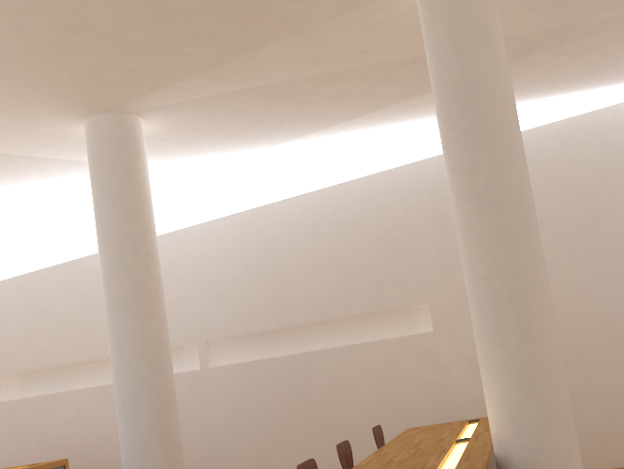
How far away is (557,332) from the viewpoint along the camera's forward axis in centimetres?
414

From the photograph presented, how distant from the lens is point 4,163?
23.9ft

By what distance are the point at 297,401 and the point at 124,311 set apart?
218 cm

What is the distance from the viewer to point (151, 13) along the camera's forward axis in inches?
186

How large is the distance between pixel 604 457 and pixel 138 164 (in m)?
4.49

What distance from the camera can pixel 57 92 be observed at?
227 inches

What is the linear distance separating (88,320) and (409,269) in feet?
10.3

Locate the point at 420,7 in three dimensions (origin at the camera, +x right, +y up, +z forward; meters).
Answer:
(0.59, 1.23, 4.53)

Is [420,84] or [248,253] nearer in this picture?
[420,84]

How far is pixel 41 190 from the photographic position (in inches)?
317

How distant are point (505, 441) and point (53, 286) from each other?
5482mm

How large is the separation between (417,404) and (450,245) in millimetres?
1448

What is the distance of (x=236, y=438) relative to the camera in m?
7.62

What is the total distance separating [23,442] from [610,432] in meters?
5.43

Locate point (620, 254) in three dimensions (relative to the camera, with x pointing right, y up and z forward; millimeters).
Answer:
(2673, -173, 7027)

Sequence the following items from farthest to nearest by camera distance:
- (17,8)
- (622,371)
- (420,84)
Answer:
(622,371), (420,84), (17,8)

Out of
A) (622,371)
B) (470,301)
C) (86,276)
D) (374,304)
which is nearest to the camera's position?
(470,301)

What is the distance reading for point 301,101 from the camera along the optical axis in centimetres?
644

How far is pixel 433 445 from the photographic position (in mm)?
5033

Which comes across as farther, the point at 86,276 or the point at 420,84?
the point at 86,276

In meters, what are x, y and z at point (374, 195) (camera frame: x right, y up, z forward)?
(0.57, 0.36, 7.62)

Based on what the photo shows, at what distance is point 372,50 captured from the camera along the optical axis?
5.57 meters

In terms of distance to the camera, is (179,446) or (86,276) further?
(86,276)
